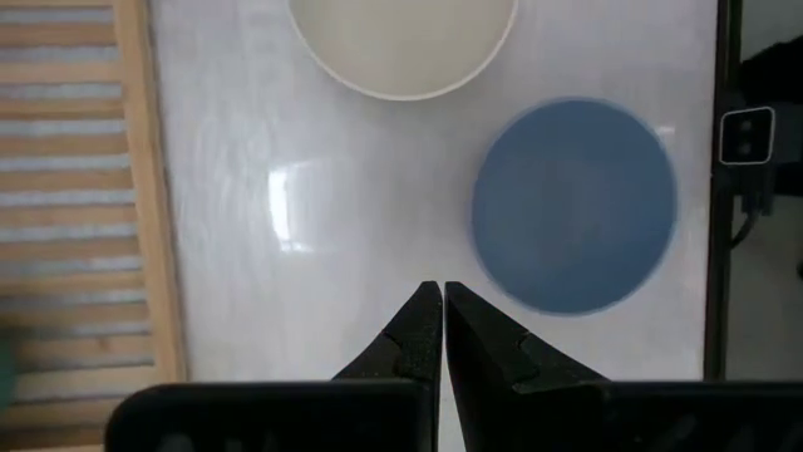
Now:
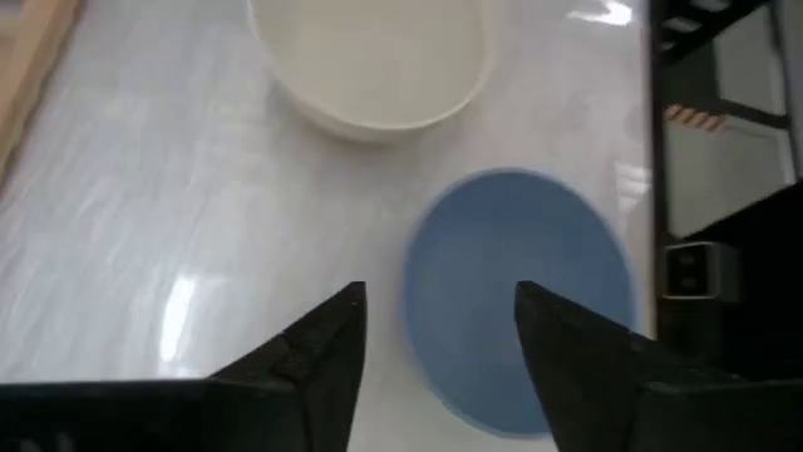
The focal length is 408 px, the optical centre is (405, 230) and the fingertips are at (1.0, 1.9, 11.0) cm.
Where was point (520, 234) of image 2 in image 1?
[574, 152]
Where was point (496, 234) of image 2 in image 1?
[552, 156]
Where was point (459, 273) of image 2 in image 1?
[522, 195]
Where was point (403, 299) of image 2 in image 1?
[475, 232]
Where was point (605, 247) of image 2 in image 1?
[654, 158]
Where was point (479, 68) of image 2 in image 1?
[509, 14]
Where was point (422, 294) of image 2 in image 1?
[491, 220]
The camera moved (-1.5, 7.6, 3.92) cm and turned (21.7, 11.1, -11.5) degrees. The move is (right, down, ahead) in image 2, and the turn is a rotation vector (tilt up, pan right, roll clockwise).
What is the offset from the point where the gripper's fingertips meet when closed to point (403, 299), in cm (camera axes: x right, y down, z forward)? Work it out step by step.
Match in image 1: (475, 232)
Lens distortion: small
With the camera's turn undone = (475, 232) rotated by (-21.7, -11.1, 11.5) degrees = (379, 400)
Disparity in y = 400 − 299 = 101 px
Pixels from centre = 400 − 230 = 170 px
Depth = (focal length × move down − pixels from centre × move ahead) ÷ disparity = (408 × 7.6 − 170 × 3.92) ÷ 101 = (3100.8 − 666.4) ÷ 101 = 2434.4 ÷ 101 = 24.1 cm
Right of the camera = (x − centre x) × depth ÷ focal length = (403 − 405) × 24.1 ÷ 408 = -0.1 cm
Down from the camera = (y − centre y) × depth ÷ focal length = (299 − 230) × 24.1 ÷ 408 = 4.1 cm
From the fingertips = (right, down, depth) − fingertips = (-0.1, 4.1, 24.1) − (1.0, 1.9, 11.0) = (-1.1, 2.2, 13.1) cm
Between the fingers? no
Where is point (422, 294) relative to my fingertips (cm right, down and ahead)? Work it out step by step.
Match in image 1: (491, 220)
Lens distortion: small
With the camera's turn undone = (491, 220) rotated by (-21.7, -11.1, 11.5) degrees = (398, 389)
Disparity in y = 389 − 294 = 95 px
Pixels from centre = 389 − 230 = 159 px
Depth = (focal length × move down − pixels from centre × move ahead) ÷ disparity = (408 × 7.6 − 159 × 3.92) ÷ 95 = (3100.8 − 623.28) ÷ 95 = 2477.52 ÷ 95 = 26.1 cm
Right of the camera = (x − centre x) × depth ÷ focal length = (422 − 405) × 26.1 ÷ 408 = 1.1 cm
Down from the camera = (y − centre y) × depth ÷ focal length = (294 − 230) × 26.1 ÷ 408 = 4.1 cm
From the fingertips = (right, down, depth) − fingertips = (1.1, 4.1, 26.1) − (1.0, 1.9, 11.0) = (0.1, 2.2, 15.1) cm
Between the fingers? no
